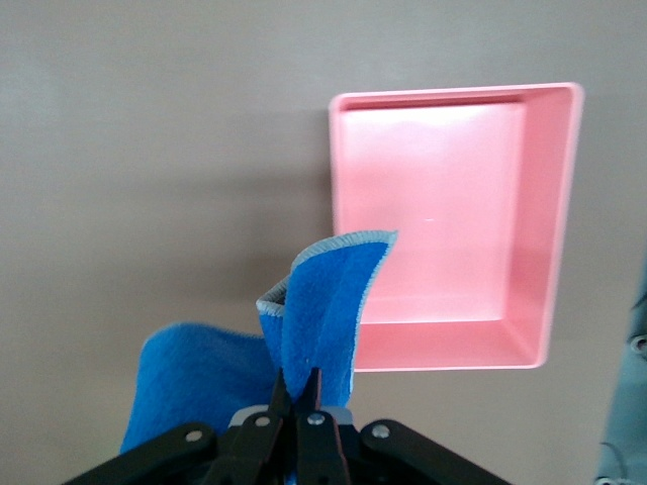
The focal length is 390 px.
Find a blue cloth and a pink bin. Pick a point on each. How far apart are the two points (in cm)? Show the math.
Blue cloth: pixel (203, 371), depth: about 17.3 cm
Pink bin: pixel (463, 171), depth: about 50.2 cm
Offset in the image plane: about 27.6 cm
Depth offset = 50.2 - 17.3 = 32.9 cm
Distance = sqrt(offset in the image plane^2 + depth offset^2) = sqrt(27.6^2 + 32.9^2) = 42.9 cm
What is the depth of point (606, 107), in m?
0.472
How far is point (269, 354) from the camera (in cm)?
18.1
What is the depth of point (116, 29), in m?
0.465
